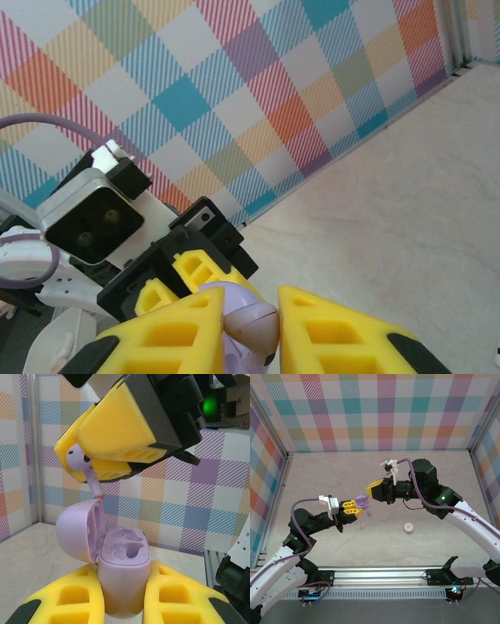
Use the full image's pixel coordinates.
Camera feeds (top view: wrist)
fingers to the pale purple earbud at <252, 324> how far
~1.0 cm
